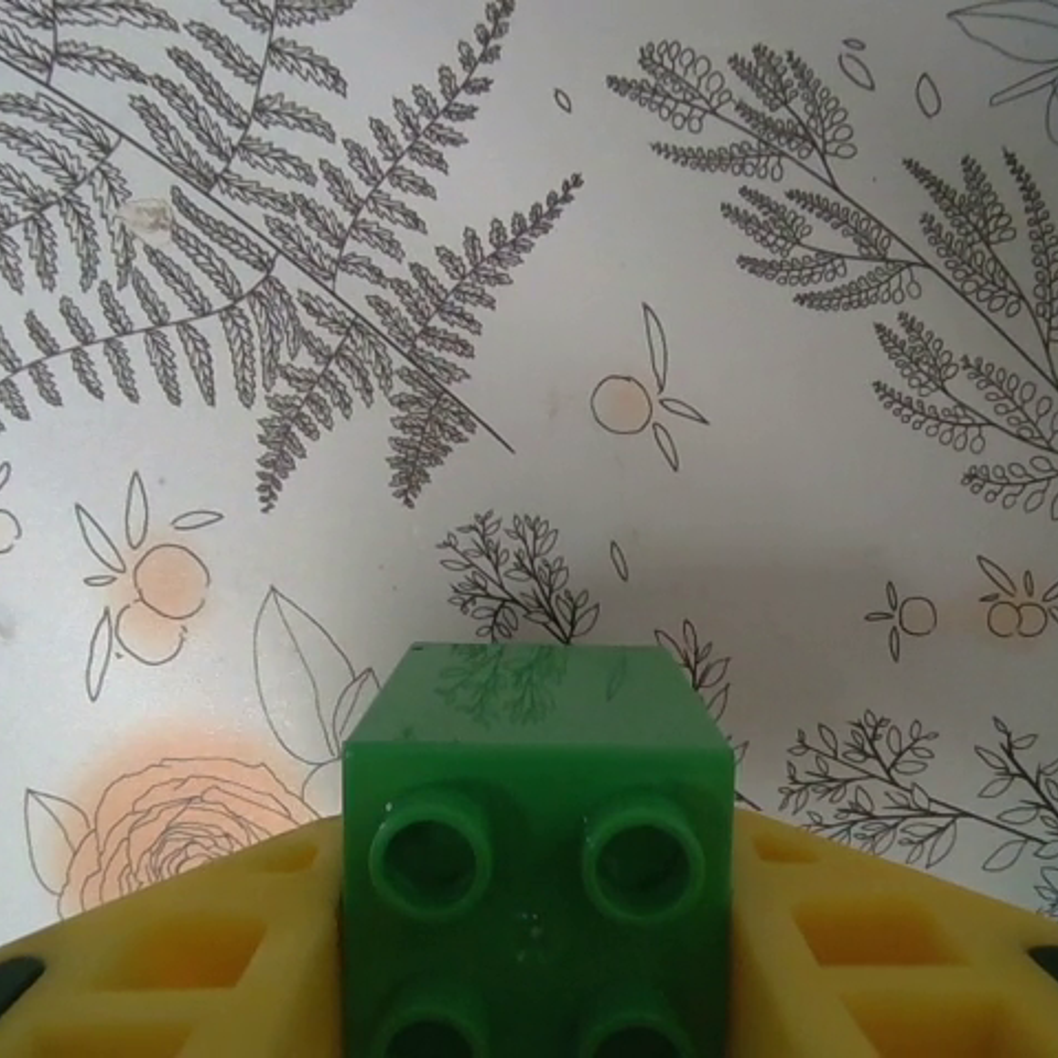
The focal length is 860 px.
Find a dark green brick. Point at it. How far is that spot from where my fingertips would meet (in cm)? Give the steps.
Where the fingertips would meet: at (531, 856), depth ≈ 9.3 cm
Dark green brick: at (541, 792), depth ≈ 7.5 cm
Forward = object depth - fingertip depth = 7.5 - 9.3 = -1.8 cm
Right of the fingertips ≈ 0.1 cm
Down from the fingertips ≈ -1.3 cm
Distance = √(forward² + right² + down²) = √((-1.8)² + 0.1² + (-1.3)²) = 2.2 cm
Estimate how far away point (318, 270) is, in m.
0.115
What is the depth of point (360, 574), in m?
0.120
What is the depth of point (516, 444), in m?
0.118
